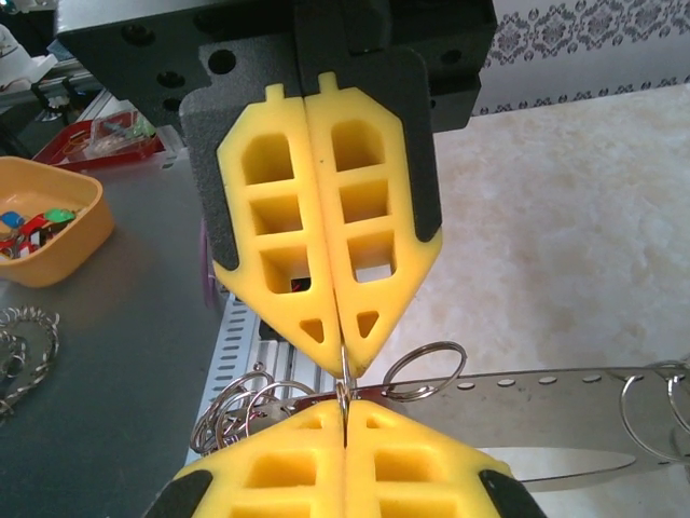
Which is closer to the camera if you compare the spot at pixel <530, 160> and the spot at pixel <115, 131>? the spot at pixel <530, 160>
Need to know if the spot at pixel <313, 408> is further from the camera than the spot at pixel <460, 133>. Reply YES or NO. NO
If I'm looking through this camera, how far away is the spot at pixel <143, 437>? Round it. about 39 cm
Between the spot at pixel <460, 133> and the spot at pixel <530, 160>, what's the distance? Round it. about 11 cm
